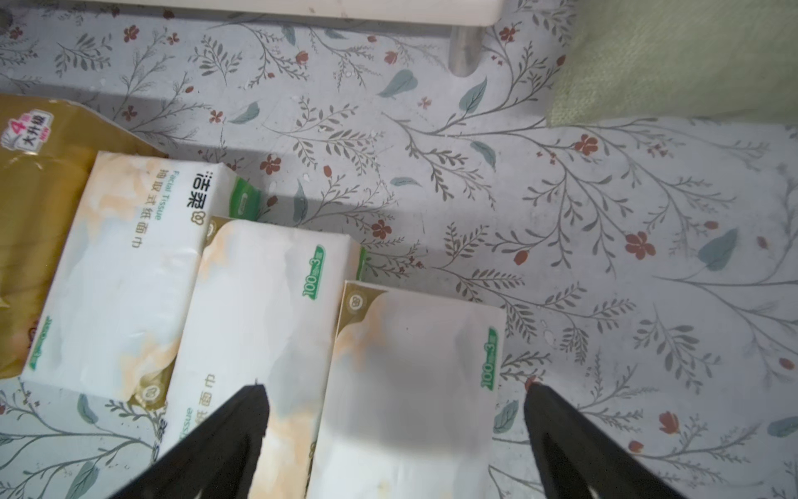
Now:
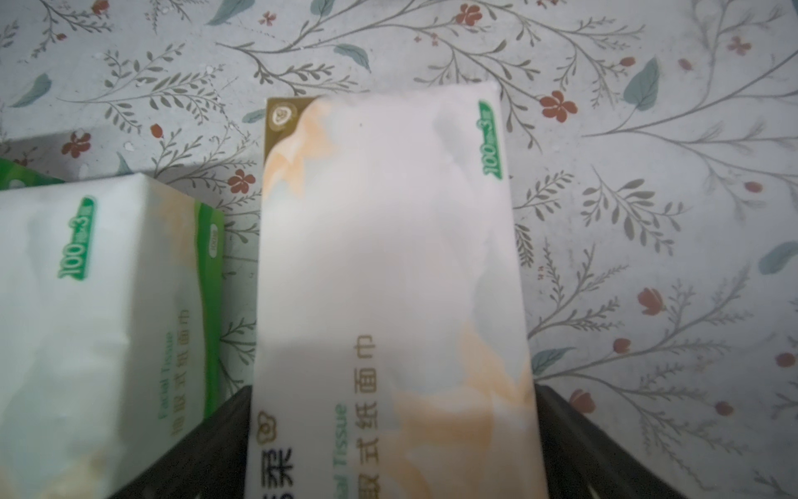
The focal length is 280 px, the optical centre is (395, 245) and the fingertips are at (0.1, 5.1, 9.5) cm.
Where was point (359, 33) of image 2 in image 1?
[493, 135]
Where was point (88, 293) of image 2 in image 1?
[316, 310]
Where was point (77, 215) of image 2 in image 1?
[313, 257]
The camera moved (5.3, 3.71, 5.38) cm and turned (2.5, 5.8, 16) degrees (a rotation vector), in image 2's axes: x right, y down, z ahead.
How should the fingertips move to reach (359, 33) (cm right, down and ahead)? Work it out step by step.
Same point in image 1: (493, 135)
Lens distortion: small
With the camera's turn undone = (493, 135) rotated by (-2.5, -5.8, -16) degrees = (430, 133)
Disparity in y = 133 - 33 = 100 px
Pixels from centre = 133 - 245 = -112 px
Depth = (focal length * move down - pixels from centre * move ahead) / disparity = (280 * 3.71 - (-112) * 5.38) / 100 = (1038.8 - (-602.56)) / 100 = 1641.36 / 100 = 16.4 cm
Right of the camera: about -2.1 cm
Down from the camera: about -11.6 cm
From the fingertips = (right, down, depth) - fingertips = (-2.1, -11.6, 16.4) - (0.1, 5.1, 9.5) = (-2.2, -16.7, 6.9) cm
Between the fingers? no
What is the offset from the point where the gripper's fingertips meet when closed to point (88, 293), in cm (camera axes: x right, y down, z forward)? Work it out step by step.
Same point in image 1: (316, 310)
Lens distortion: small
With the camera's turn undone = (316, 310) rotated by (-2.5, -5.8, -16) degrees = (308, 349)
Disparity in x = 308 - 88 = 220 px
Pixels from centre = 308 - 395 = -87 px
Depth = (focal length * move right - pixels from centre * move ahead) / disparity = (280 * 5.3 - (-87) * 5.38) / 220 = (1484 - (-468.06)) / 220 = 1952.06 / 220 = 8.9 cm
Right of the camera = (x - centre x) * depth / focal length = (88 - 395) * 8.9 / 280 = -9.8 cm
Down from the camera = (y - centre y) * depth / focal length = (293 - 245) * 8.9 / 280 = 1.5 cm
From the fingertips = (right, down, depth) - fingertips = (-9.8, 1.5, 8.9) - (0.1, 5.1, 9.5) = (-9.9, -3.6, -0.6) cm
Between the fingers? no
